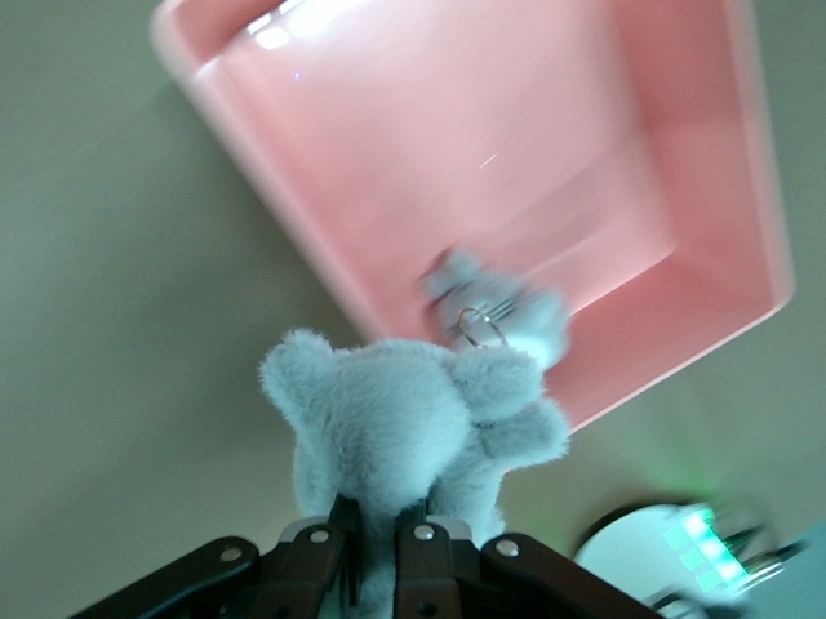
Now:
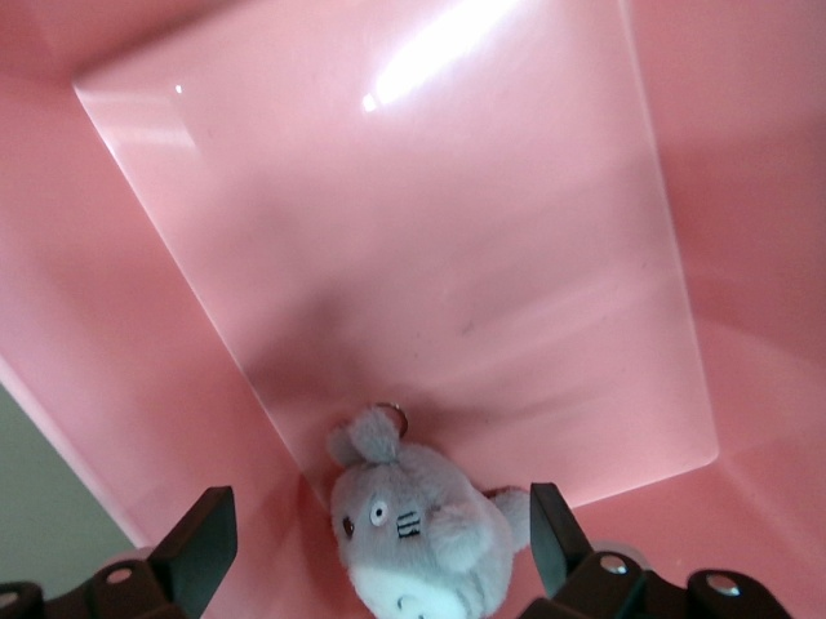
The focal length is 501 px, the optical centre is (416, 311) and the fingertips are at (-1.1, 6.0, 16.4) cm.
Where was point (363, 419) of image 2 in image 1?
[453, 256]
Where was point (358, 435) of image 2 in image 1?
[452, 268]
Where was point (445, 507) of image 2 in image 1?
[525, 292]
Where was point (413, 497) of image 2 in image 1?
[502, 292]
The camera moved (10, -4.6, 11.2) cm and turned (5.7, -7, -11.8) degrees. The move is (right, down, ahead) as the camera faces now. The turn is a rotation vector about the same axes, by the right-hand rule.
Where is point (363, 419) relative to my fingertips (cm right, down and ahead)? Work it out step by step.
Same point in image 1: (453, 256)
Lens distortion: small
Corrected for the turn = (453, 256) rotated by (-5.7, 7, 11.8) degrees = (520, 320)
Shift in x = 520 − 363 = 157 px
Pixels from centre = 520 − 416 = 104 px
Depth = (focal length × move right − pixels from centre × move ahead) / shift = (501 × 10 − 104 × 11.2) / 157 = (5010 − 1164.8) / 157 = 3845.2 / 157 = 24.5 cm
Right of the camera = (x − centre x) × depth / focal length = (363 − 416) × 24.5 / 501 = -2.6 cm
Down from the camera = (y − centre y) × depth / focal length = (419 − 311) × 24.5 / 501 = 5.3 cm
From the fingertips = (right, down, depth) − fingertips = (-2.6, 5.3, 24.5) − (-1.1, 6.0, 16.4) = (-1.5, -0.7, 8.1) cm
Would the fingertips close on that exact spot? no
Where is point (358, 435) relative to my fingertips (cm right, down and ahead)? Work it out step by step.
Same point in image 1: (452, 268)
Lens distortion: small
Corrected for the turn = (452, 268) rotated by (-5.7, 7, 11.8) degrees = (517, 332)
Shift in x = 517 − 358 = 159 px
Pixels from centre = 517 − 416 = 101 px
Depth = (focal length × move right − pixels from centre × move ahead) / shift = (501 × 10 − 101 × 11.2) / 159 = (5010 − 1131.2) / 159 = 3878.8 / 159 = 24.4 cm
Right of the camera = (x − centre x) × depth / focal length = (358 − 416) × 24.4 / 501 = -2.8 cm
Down from the camera = (y − centre y) × depth / focal length = (435 − 311) × 24.4 / 501 = 6.0 cm
From the fingertips = (right, down, depth) − fingertips = (-2.8, 6.0, 24.4) − (-1.1, 6.0, 16.4) = (-1.7, 0.0, 8.0) cm
Would the fingertips close on that exact spot? no
